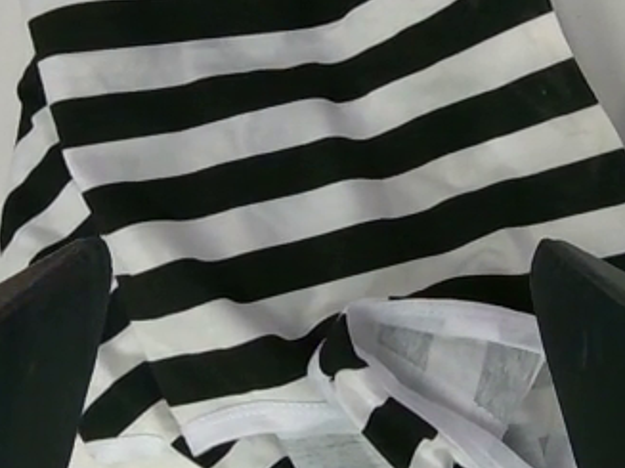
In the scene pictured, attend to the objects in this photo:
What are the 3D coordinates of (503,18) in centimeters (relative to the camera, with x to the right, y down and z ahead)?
(7.3, -8.3, 27.9)

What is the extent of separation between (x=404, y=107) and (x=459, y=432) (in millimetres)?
133

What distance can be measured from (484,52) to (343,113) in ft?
0.221

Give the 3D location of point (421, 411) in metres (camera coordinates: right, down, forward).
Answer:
(0.037, 0.059, 0.259)

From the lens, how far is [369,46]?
32.3 centimetres

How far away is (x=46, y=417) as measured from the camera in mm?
122

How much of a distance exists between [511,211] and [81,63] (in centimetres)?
18.4

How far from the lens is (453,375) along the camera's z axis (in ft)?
0.892

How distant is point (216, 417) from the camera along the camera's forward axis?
0.992ft

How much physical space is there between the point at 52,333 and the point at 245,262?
0.184 metres

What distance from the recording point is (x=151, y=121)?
308 mm

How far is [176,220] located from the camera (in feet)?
0.996

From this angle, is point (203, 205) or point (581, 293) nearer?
point (581, 293)

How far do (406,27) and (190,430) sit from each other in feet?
0.616

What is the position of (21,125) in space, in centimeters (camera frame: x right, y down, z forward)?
(-15.2, -5.7, 39.1)

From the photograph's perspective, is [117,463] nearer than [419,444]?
No

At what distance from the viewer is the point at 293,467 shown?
0.324 meters

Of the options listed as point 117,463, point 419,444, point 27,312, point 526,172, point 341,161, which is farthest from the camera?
point 117,463

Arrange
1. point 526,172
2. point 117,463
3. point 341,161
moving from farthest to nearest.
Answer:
1. point 117,463
2. point 341,161
3. point 526,172

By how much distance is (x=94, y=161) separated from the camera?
11.92 inches

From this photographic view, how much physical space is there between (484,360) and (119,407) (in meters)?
0.182

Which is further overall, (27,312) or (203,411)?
(203,411)

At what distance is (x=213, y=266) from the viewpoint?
301 mm
